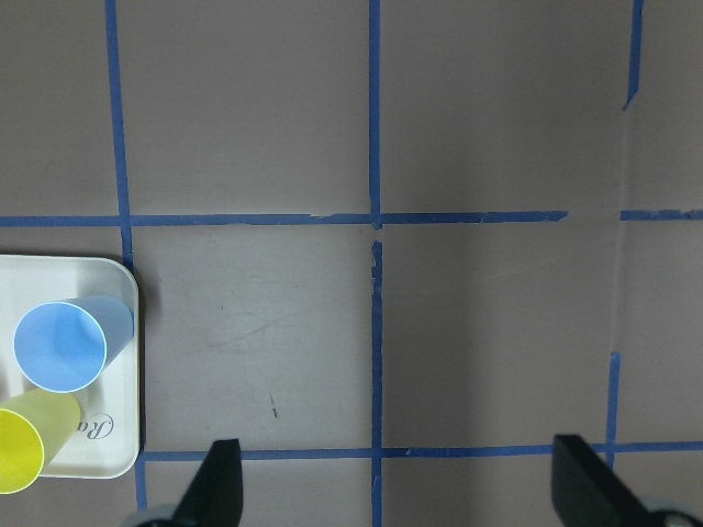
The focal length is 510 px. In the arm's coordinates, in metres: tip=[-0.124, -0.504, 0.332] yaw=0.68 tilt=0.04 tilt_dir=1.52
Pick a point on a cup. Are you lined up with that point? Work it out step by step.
Cup: at (67, 339)
Going straight down, the gripper lands at: (361, 295)
Error right in the picture ≈ -0.275 m
Error up in the picture ≈ -0.031 m
Picture right, in the arm's axes = (cos(yaw), sin(yaw)) = (cos(0.68), sin(0.68)) = (0.778, 0.629)
Picture up, in the arm's axes = (-sin(yaw), cos(yaw)) = (-0.629, 0.778)
Move = error right × picture right + error up × picture up = -0.275 × (0.778, 0.629) + (-0.031) × (-0.629, 0.778) = (-0.194, -0.197) m
New position = tip + move = (-0.124, -0.504) + (-0.194, -0.197) = (-0.318, -0.701) m
Distance to move = √((-0.194)² + (-0.197)²) = 0.276 m
Lined up (within 0.02 m)? 0.276 ≥ 0.02, so no
